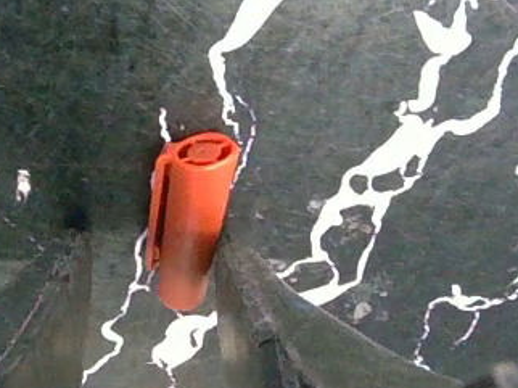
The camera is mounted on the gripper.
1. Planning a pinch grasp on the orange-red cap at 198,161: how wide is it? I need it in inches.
0.6 inches
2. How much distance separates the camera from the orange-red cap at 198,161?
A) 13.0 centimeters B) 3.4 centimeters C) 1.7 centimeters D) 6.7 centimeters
A
